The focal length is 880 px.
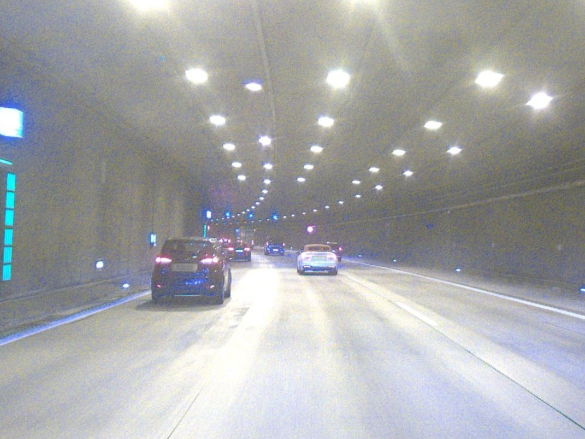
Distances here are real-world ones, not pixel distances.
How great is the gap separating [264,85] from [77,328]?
7.68 metres

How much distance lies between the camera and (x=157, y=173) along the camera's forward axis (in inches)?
1533

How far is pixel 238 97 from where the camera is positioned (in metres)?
23.8

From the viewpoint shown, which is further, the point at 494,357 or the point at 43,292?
the point at 43,292

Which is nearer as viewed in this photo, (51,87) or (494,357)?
(494,357)

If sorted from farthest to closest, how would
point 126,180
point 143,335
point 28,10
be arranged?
point 126,180 > point 28,10 > point 143,335

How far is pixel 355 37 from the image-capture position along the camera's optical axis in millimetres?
16237

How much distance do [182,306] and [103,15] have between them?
7833mm

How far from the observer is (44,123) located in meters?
20.8

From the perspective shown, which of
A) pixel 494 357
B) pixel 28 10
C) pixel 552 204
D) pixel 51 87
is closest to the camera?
pixel 494 357

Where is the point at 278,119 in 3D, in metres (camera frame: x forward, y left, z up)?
(27.62, 0.43, 2.96)

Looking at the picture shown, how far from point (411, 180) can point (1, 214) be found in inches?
1305

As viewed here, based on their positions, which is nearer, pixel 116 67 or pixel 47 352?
pixel 47 352

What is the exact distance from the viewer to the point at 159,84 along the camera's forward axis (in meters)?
22.4

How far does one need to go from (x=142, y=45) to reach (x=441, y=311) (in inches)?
338

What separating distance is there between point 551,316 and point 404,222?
51.5 meters

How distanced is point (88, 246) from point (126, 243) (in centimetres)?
600

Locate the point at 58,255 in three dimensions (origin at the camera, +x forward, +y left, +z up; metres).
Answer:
(22.55, 5.87, -0.85)

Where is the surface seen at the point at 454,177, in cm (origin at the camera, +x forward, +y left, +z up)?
(4561, -843, 210)

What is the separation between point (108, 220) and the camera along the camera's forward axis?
2843 centimetres

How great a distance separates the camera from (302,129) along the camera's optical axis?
2958 centimetres

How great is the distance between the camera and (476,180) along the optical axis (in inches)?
1837

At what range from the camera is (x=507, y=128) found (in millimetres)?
26695
